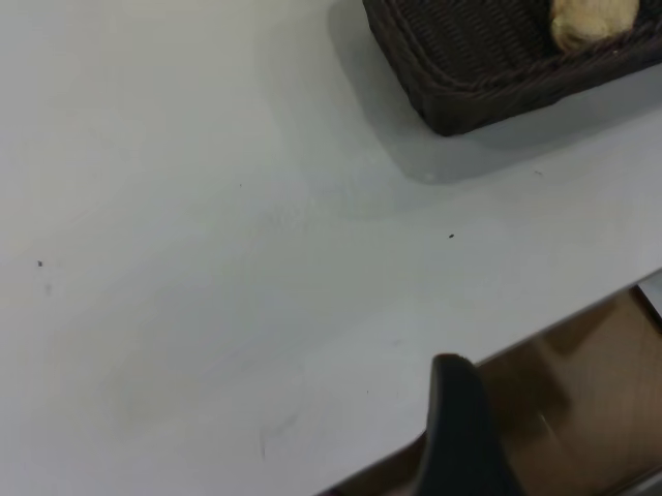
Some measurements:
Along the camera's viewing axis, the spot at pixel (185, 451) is 16in out.
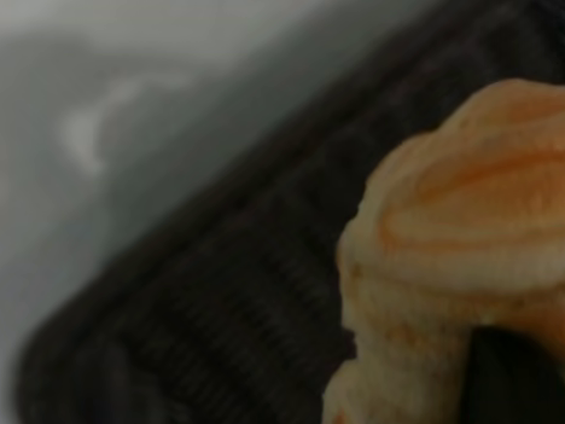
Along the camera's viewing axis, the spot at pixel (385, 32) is 13in out.
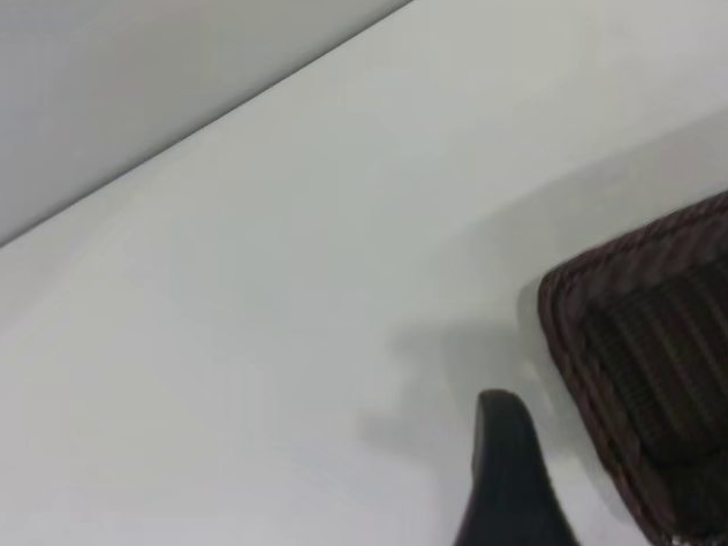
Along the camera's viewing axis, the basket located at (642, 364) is 20in out.
